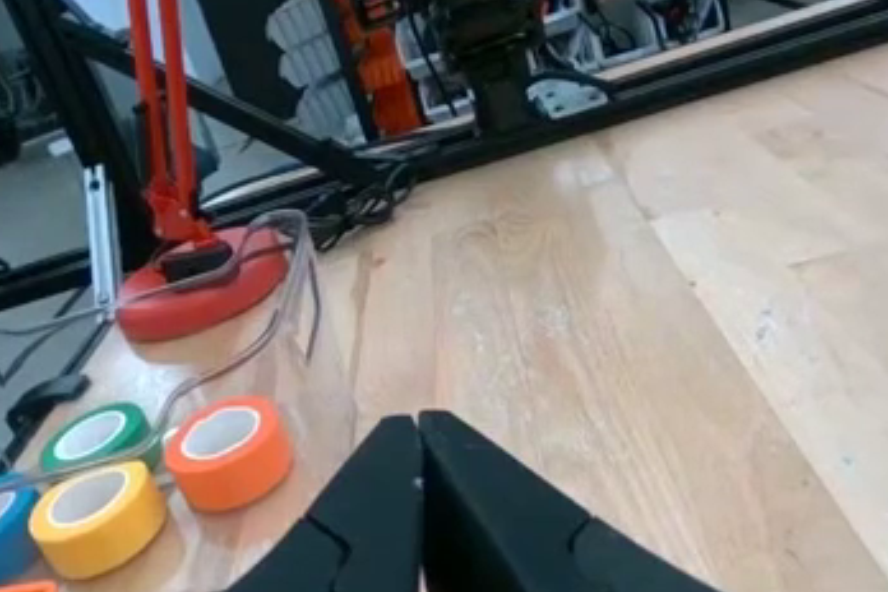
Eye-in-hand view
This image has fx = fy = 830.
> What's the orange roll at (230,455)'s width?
Approx. 57 millimeters
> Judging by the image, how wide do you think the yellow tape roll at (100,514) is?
Approx. 60 millimeters
